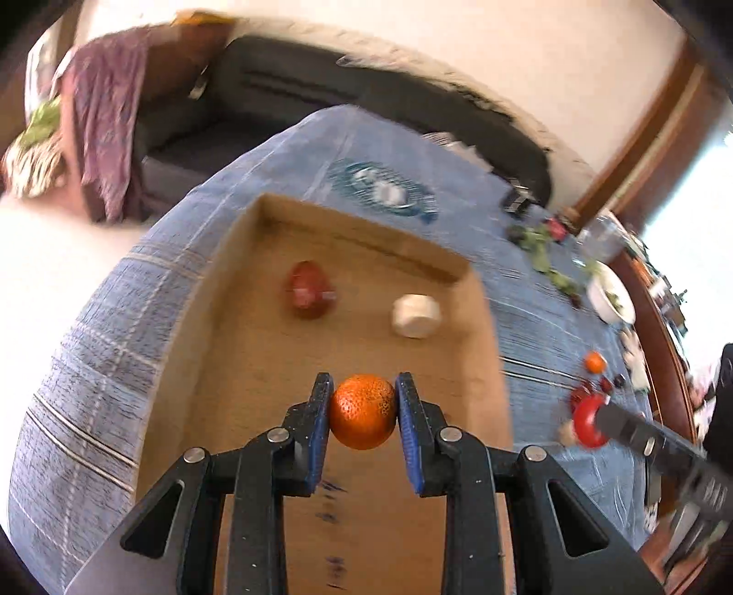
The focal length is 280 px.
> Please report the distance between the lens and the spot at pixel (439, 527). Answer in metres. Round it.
0.14 metres
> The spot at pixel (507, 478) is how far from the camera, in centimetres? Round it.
6 centimetres
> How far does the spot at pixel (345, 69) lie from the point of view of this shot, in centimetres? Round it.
91 centimetres
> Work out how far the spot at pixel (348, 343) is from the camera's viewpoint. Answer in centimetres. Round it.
19 centimetres
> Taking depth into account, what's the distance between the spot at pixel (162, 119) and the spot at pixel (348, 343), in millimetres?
1265 millimetres
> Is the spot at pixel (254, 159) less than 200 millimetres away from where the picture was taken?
no
